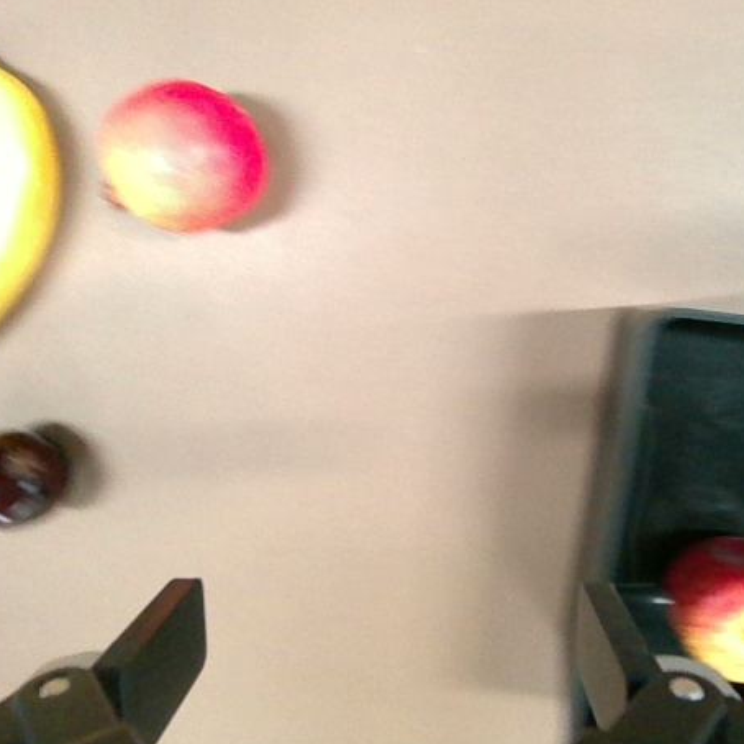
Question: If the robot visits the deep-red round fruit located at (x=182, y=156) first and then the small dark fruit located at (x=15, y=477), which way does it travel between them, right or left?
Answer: Left.

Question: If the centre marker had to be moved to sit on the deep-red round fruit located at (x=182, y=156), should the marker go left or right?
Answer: Left.

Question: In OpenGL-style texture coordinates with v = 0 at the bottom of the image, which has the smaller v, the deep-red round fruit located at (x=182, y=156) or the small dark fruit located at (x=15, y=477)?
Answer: The small dark fruit.

